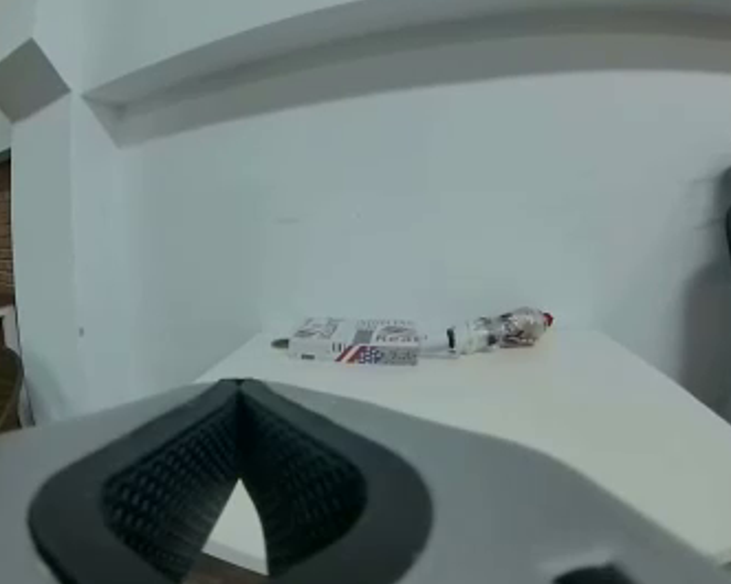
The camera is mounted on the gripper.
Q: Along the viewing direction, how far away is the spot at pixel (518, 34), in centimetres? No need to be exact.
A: 67 centimetres
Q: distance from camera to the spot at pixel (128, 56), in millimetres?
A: 575 millimetres
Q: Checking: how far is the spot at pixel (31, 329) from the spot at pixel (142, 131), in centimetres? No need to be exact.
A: 79 centimetres
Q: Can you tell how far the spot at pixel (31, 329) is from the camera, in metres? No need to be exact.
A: 0.75 metres
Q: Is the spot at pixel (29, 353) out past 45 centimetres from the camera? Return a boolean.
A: true
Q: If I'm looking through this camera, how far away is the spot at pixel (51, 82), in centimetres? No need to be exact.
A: 54 centimetres
